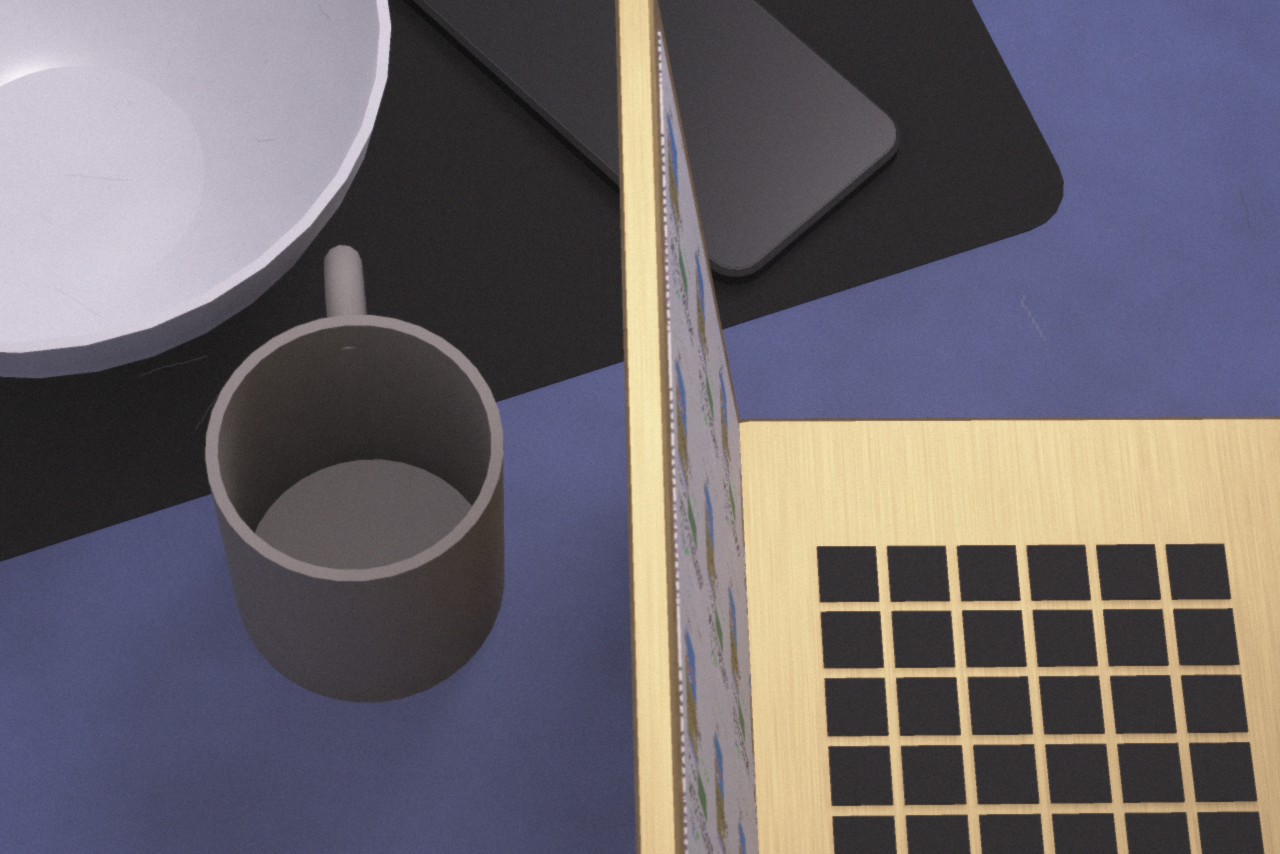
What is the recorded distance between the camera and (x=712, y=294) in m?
0.688

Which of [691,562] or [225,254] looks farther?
[225,254]

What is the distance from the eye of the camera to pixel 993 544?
754 mm

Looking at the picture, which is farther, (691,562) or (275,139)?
(275,139)

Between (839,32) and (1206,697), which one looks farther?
(839,32)

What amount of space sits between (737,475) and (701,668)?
170 millimetres

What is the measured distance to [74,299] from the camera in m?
0.784

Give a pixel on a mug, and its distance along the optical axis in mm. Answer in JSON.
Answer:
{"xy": [360, 489], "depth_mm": 762}

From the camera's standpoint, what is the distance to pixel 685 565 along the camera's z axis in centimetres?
54.8

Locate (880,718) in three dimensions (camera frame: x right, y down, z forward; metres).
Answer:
(0.063, 0.076, 0.729)

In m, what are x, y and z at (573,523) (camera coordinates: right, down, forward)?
(-0.018, 0.027, 0.765)

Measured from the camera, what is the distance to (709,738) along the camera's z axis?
0.575m

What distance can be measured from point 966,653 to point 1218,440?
3.87 inches

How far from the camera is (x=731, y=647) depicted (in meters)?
0.661

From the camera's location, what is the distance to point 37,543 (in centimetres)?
75.5

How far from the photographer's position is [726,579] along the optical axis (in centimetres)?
66.1

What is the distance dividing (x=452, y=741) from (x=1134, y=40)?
0.303 metres
